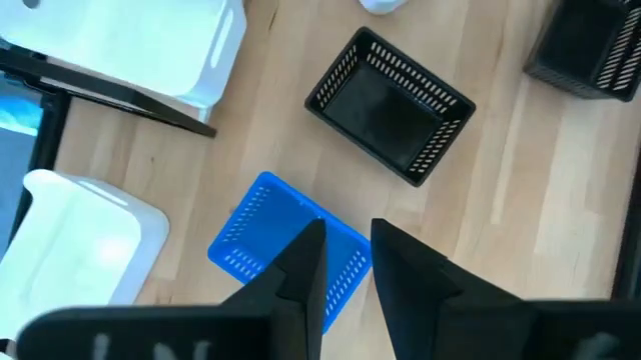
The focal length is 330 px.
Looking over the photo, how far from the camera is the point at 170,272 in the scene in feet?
1.326

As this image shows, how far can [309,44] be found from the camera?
404mm

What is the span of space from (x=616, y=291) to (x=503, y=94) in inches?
10.90

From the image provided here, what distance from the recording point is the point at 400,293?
0.261 feet

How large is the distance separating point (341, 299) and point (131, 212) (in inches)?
9.42

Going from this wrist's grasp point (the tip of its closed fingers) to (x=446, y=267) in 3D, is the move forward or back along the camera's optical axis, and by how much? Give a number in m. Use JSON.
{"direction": "back", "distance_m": 0.039}

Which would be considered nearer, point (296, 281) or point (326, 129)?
point (296, 281)

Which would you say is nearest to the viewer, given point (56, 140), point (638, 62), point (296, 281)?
point (296, 281)

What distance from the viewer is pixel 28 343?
0.034 m

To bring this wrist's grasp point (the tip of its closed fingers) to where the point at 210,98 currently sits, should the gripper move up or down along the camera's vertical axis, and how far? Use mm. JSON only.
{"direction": "up", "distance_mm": 101}

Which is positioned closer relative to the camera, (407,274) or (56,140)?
(407,274)

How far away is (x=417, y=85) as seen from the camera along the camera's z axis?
0.364 m

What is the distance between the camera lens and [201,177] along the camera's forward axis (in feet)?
1.331

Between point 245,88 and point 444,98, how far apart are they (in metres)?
0.238

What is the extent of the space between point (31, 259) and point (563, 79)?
0.666 m

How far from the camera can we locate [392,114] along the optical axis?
0.398 metres

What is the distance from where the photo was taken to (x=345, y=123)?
0.399 metres

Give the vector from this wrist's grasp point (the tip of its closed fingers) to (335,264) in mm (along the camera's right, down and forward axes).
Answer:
(7, 86, 283)

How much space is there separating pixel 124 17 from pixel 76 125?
154 millimetres

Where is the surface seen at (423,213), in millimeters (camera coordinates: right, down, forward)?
(126, 43, 396)

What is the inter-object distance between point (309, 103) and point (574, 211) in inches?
13.74

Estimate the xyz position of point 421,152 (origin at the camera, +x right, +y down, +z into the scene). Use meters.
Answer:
(0.123, -0.033, 0.395)

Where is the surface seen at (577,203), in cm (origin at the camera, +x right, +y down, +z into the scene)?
(31.6, 3.0, 39.2)

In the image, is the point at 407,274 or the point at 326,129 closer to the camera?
the point at 407,274

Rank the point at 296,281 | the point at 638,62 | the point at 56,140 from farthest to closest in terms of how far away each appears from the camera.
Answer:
the point at 56,140, the point at 638,62, the point at 296,281

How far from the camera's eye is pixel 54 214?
0.388m

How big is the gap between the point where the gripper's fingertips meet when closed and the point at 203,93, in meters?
0.252
